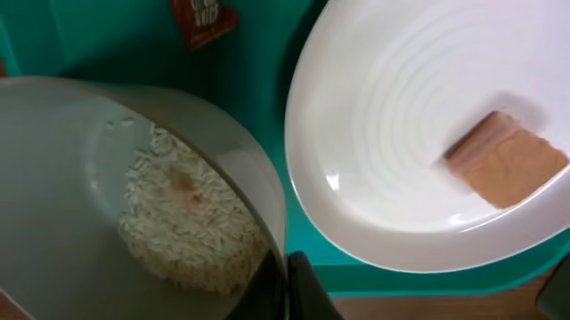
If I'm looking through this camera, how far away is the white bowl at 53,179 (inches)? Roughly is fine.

4 inches, roughly.

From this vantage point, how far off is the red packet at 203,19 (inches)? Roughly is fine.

It's roughly 4 inches from the lens.

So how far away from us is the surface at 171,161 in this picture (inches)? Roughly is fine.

5 inches.

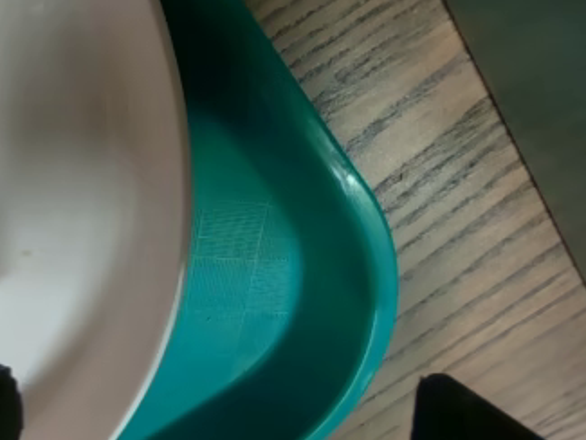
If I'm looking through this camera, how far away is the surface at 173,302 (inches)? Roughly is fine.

4 inches, roughly.

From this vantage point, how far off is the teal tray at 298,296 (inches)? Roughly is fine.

It's roughly 5 inches from the lens.

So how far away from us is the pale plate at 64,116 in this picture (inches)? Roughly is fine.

4 inches.

